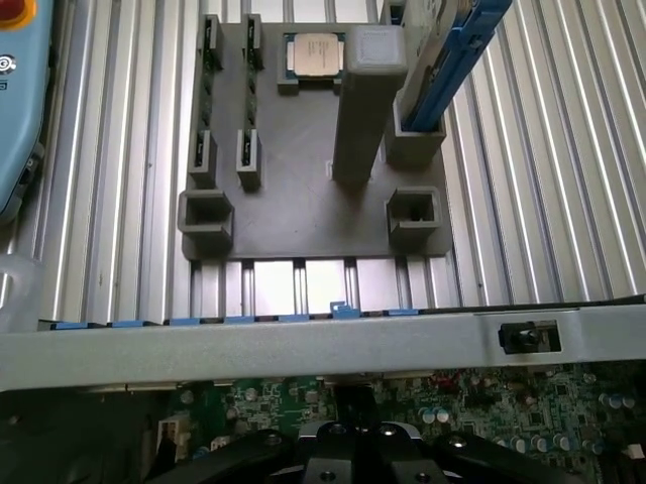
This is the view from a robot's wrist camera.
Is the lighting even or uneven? Uneven
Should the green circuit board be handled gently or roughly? Gently
What's the depth of the spot at pixel (113, 352) in this frame? Answer in a sentence. The distance between the lens and the spot at pixel (113, 352) is 12.0 cm.
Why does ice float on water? It is less dense
Roughly how far is the grey parts holder @ (304, 171) from the spot at pixel (182, 392) in the actual scene? Answer in a sentence. The straight-line distance between the grey parts holder @ (304, 171) and the spot at pixel (182, 392) is 18.6 cm.
Find the distance between the spot at pixel (63, 430) and the camera. Answer in a sentence. From the viewpoint of this photo, the spot at pixel (63, 430) is 15.9 cm away.
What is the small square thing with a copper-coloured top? It looks like a computer processor chip.
Tell me the distance from the viewpoint to the grey parts holder @ (304, 171). Answer in a sentence. The grey parts holder @ (304, 171) sits 32.2 cm from the camera.
